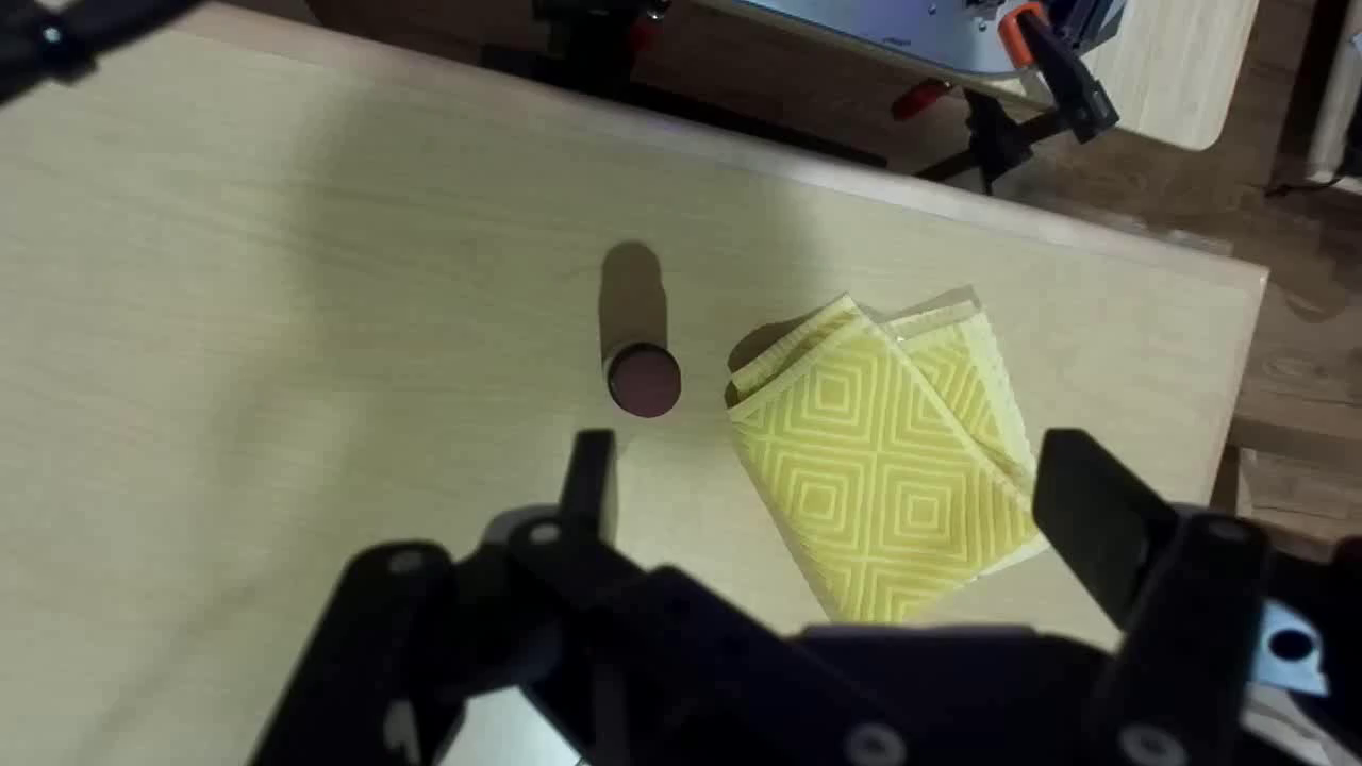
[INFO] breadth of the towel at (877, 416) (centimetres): 20
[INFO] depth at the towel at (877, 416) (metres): 0.56
